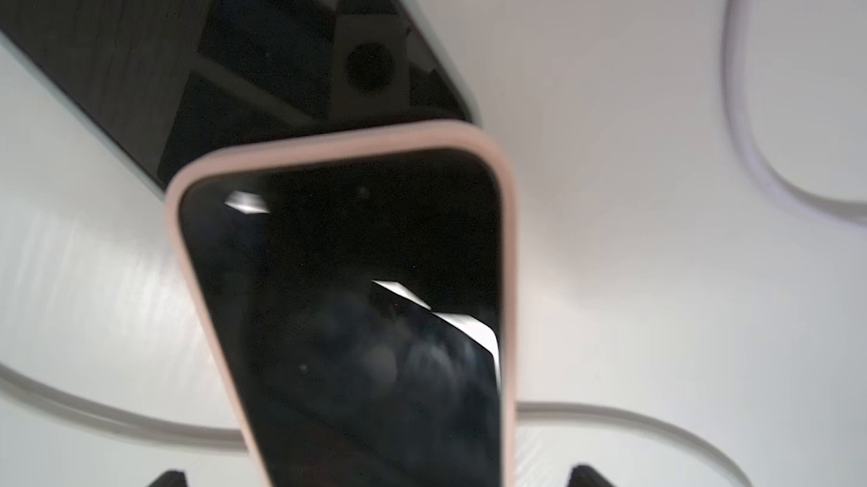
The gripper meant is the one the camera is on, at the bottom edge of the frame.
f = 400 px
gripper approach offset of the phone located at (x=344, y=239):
0.02 m
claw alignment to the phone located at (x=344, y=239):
left by 0.01 m and up by 0.05 m
